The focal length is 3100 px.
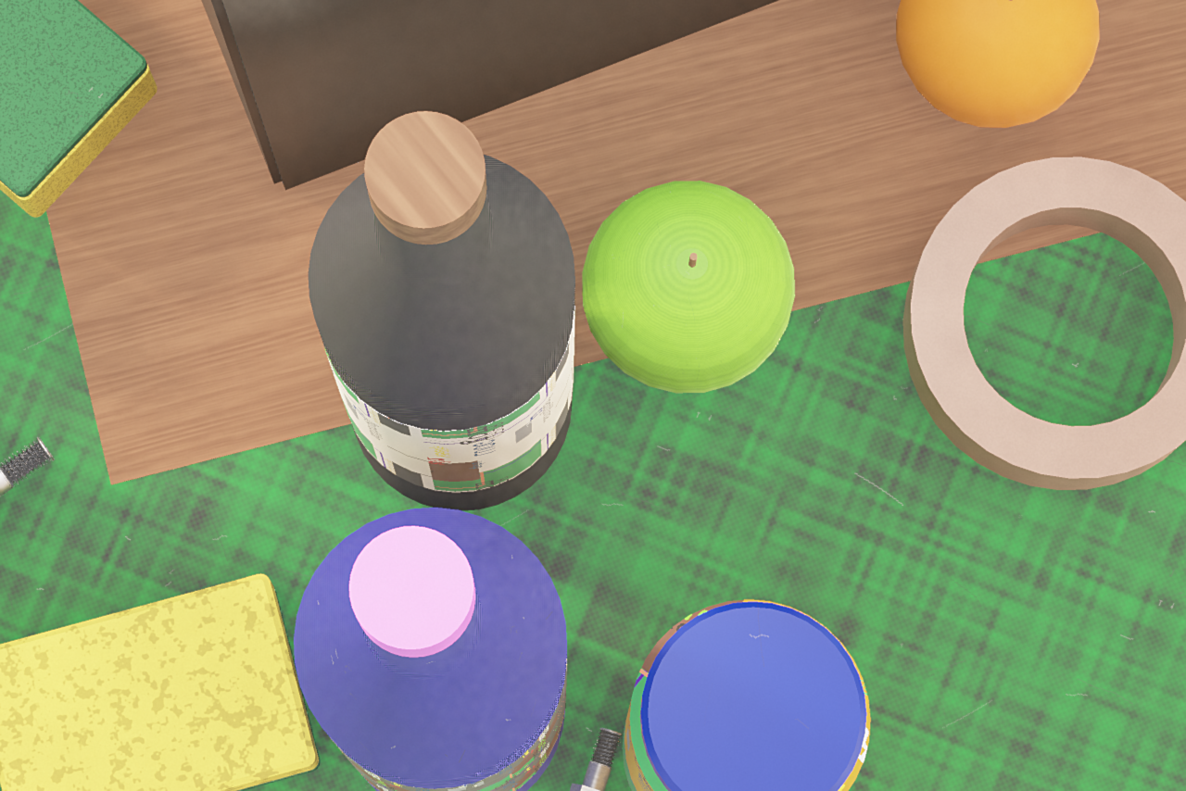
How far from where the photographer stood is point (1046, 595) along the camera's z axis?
3.460 feet

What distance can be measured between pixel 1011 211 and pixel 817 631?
0.20m

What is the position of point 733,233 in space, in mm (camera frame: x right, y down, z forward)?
(46, -53, 1013)

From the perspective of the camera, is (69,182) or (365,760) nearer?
(365,760)

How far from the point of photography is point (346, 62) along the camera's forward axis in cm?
97.1

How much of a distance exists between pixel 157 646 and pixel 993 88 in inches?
13.14

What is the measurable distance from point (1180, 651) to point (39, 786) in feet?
1.26

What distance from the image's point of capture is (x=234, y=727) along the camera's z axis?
101.8 centimetres

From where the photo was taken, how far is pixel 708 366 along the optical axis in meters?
1.02

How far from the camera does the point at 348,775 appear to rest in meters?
1.04

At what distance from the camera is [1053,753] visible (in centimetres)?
104.4

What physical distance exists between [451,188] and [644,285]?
0.25m

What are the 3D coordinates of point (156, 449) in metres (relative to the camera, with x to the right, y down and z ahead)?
(-0.149, 0.019, 1.060)

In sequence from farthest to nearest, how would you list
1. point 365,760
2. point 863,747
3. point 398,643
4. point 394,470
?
point 394,470, point 863,747, point 365,760, point 398,643

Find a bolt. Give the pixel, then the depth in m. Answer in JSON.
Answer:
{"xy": [599, 762], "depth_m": 1.033}

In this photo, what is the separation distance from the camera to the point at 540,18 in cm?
100.7

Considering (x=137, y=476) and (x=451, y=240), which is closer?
(x=451, y=240)

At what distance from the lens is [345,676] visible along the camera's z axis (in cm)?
83.0
